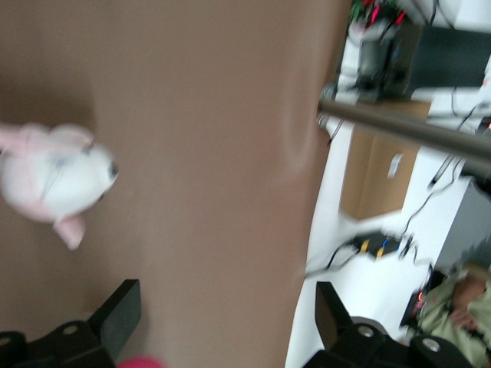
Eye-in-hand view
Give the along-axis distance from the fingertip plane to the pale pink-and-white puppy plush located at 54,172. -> About 148 mm
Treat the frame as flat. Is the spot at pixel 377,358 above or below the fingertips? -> Below
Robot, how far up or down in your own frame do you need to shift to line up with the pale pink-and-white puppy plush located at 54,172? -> Up: 64 mm
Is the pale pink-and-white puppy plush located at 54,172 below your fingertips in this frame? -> No
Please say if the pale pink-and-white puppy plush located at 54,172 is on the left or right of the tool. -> Left
